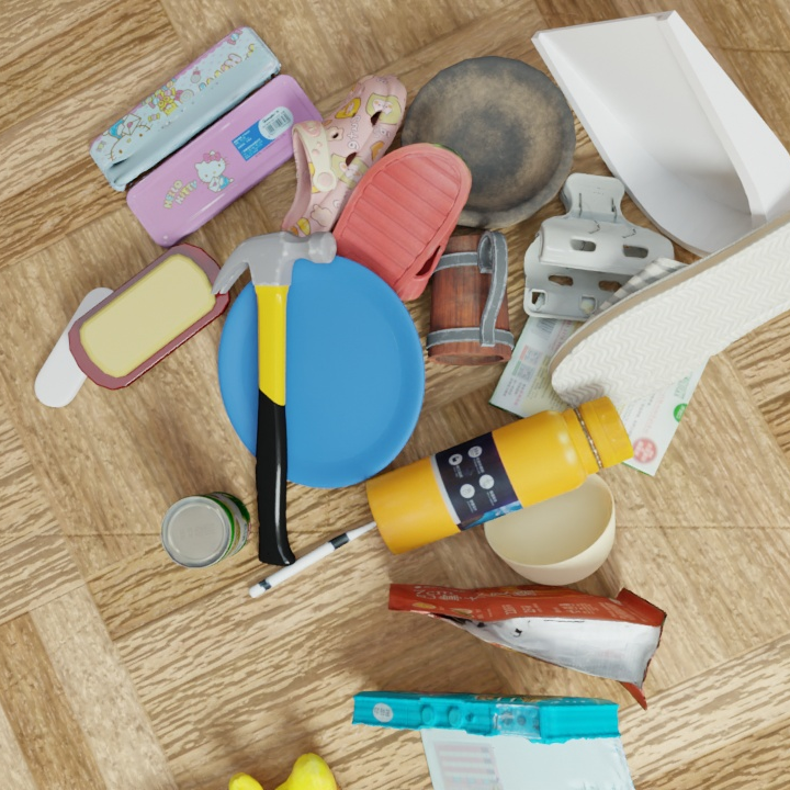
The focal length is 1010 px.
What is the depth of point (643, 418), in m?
0.952
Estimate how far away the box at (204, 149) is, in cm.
102.7
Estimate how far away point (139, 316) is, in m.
0.985
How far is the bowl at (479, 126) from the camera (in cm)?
97.0
